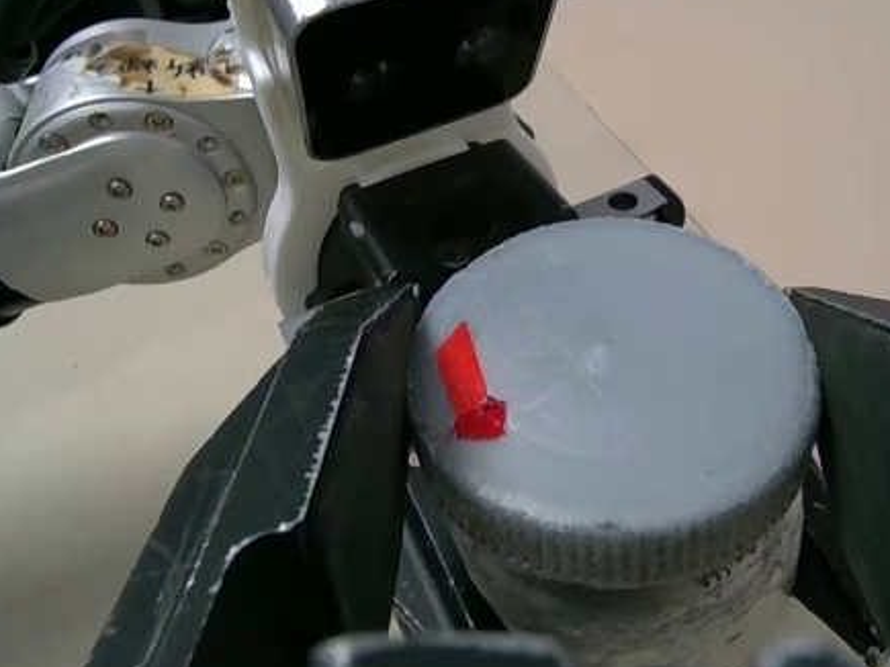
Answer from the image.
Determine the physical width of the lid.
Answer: Approximately 43 mm
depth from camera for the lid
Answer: Approximately 86 mm
